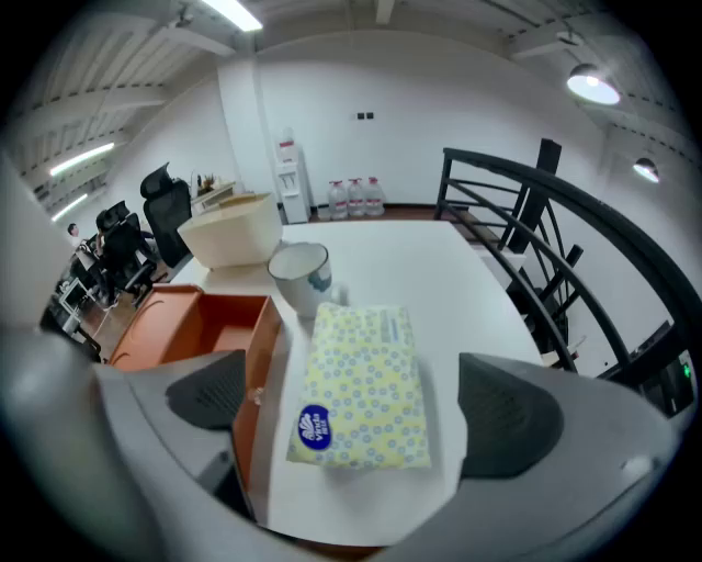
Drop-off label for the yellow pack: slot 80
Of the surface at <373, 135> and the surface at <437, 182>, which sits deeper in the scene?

The surface at <437, 182>.

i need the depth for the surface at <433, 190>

Approximately 217.2 cm.

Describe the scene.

A gripper reaches over a white table holding a yellow patterned Vinda pack, a cup, an orange container and a cream container. Behind it is an office-like room with black chairs, a water dispenser and bottles by a white wall. A black metal railing curves along the right side.

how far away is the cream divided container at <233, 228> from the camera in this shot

Approximately 28.1 cm.

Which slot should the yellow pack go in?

The yellow pack should go in slot 80.

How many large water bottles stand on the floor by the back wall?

Three large water bottles stand on the floor by the back wall.

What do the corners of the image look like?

The corners are black because of the round, fisheye-style view.

